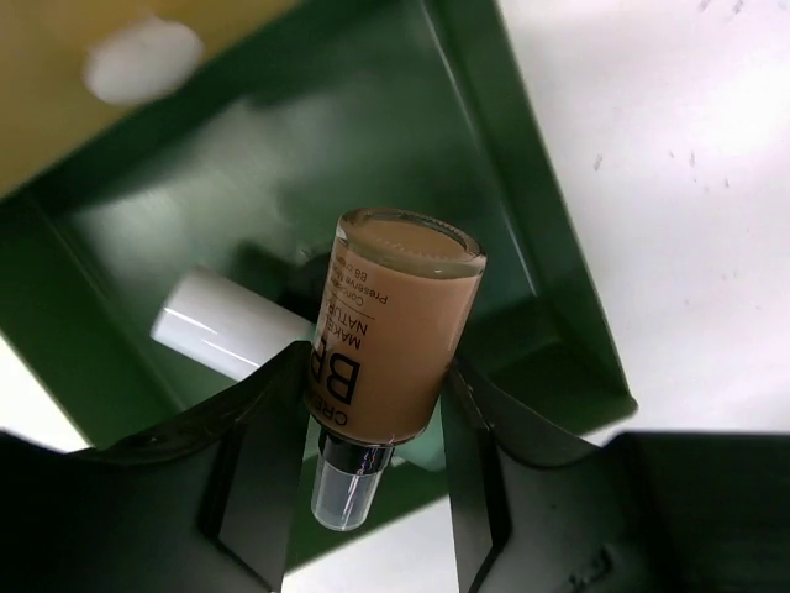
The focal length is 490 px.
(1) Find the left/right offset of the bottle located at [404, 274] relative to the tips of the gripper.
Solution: Right by 0.008 m
